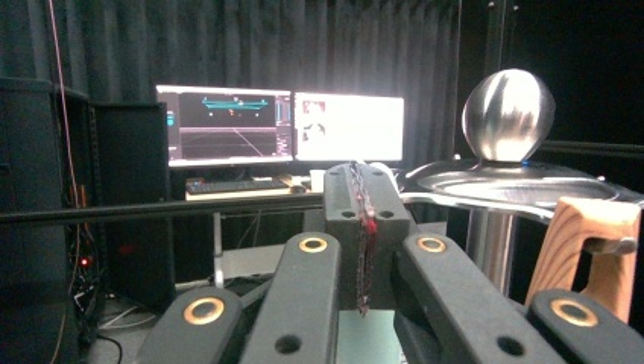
distance from camera to point (125, 116)? In centimetres, please. A rough figure will do. Say it as you would aloud. one hundred forty-four centimetres
How far away does point (617, 79) sit from the point where this was shot? In centimetres, please. A rough figure will do. Say it as you would aloud. one hundred three centimetres
What distance separates point (85, 166) from the camera? In centimetres, please. A rough figure will do. Say it as you would aloud. one hundred fifty-three centimetres
Which one is deeper in the image, point (617, 94) or point (108, 78)? point (108, 78)
Looking at this photo, what's the depth of point (214, 258)? In centimetres, please. A rough figure will do. Say it as you would aloud. one hundred fifty-five centimetres
